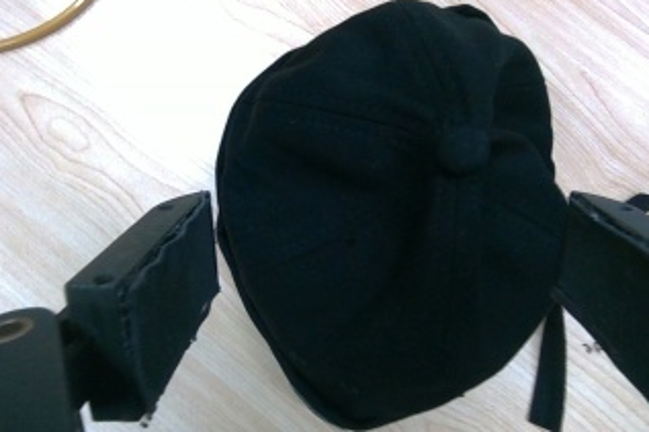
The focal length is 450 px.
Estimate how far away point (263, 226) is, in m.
0.180
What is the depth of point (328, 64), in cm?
16.7
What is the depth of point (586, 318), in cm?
8.7
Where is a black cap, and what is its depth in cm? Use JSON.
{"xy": [387, 207], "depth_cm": 16.0}
